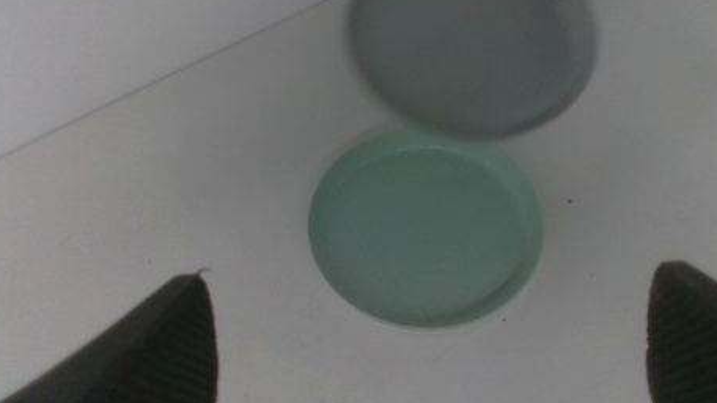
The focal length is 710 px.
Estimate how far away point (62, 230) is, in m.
0.593
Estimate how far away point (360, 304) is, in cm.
53.8
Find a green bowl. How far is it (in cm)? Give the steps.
Pixel: (426, 224)
Endpoints: (310, 210), (538, 254)
Size in the image = √((538 - 310)² + (254 - 210)²) = 232 px
Actual size ≈ 18.9 cm
Distance from the camera = focal length · actual size / size in the image = 710 · 18.9 / 232 = 57.8 cm
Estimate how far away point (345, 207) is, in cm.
60.4
